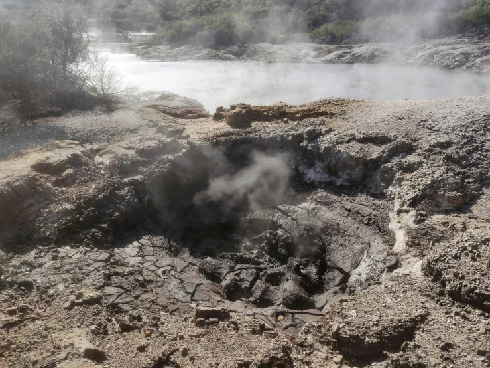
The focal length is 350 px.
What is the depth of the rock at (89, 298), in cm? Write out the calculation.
Opposite edges: (74, 297), (101, 295)
Actual size ~ 32.2 cm
Size in pixels = sqrt((101 - 74)**2 + (297 - 295)**2) = 27 px
Distance = focal length * actual size / size in pixels = 350 * 32.2 / 27 = 417.4 cm
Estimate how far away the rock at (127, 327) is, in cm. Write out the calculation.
Opposite edges: (119, 330), (138, 327)
Actual size ~ 20.5 cm
Size in pixels = sqrt((138 - 119)**2 + (330 - 327)**2) = 19 px
Distance = focal length * actual size / size in pixels = 350 * 20.5 / 19 = 377.6 cm
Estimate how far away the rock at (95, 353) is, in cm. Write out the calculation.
Opposite edges: (82, 350), (106, 358)
Actual size ~ 23.8 cm
Size in pixels = sqrt((106 - 82)**2 + (358 - 350)**2) = 25 px
Distance = focal length * actual size / size in pixels = 350 * 23.8 / 25 = 333.2 cm
